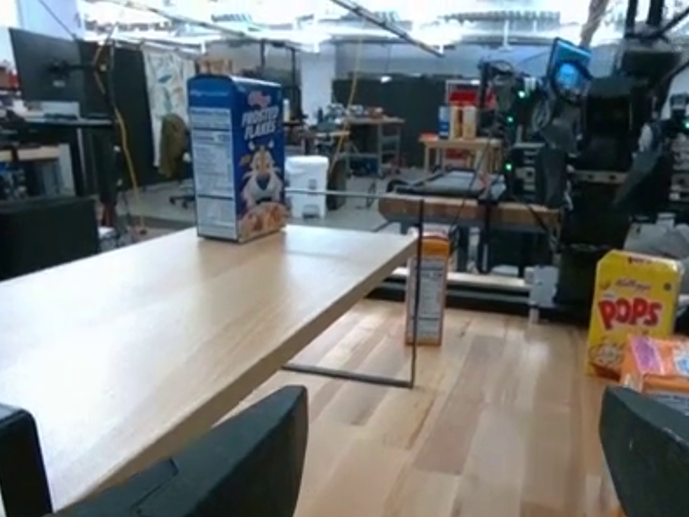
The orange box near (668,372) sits 30 centimeters from the camera.
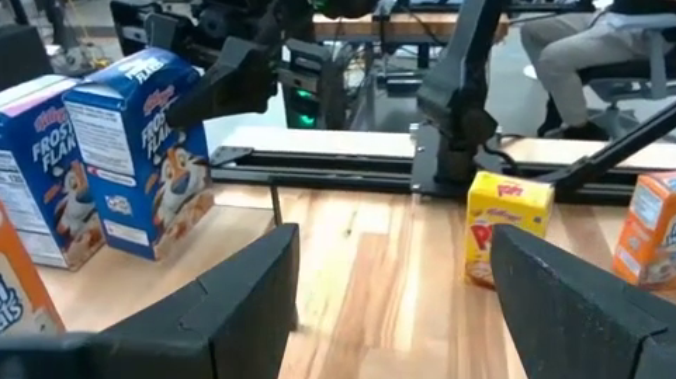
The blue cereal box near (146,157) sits 27 centimeters from the camera.
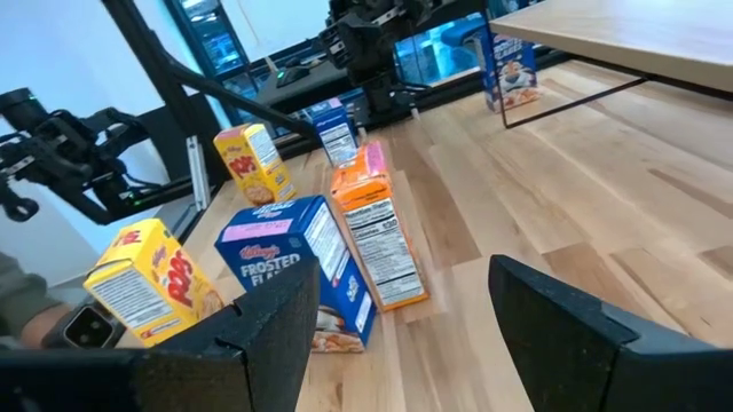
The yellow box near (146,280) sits 28 centimeters from the camera.
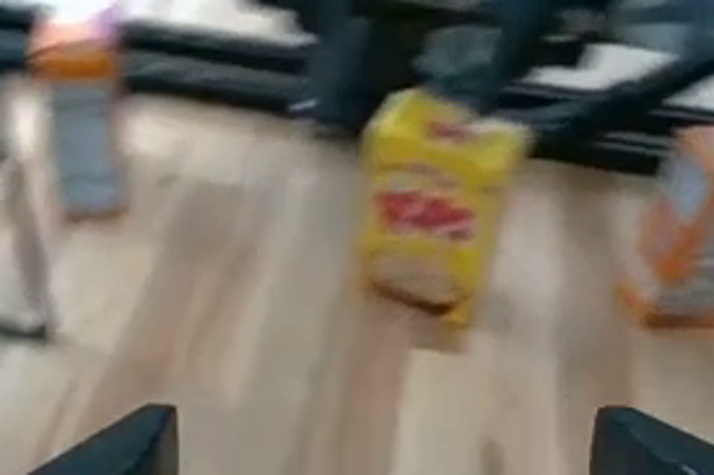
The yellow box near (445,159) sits 43 centimeters from the camera.
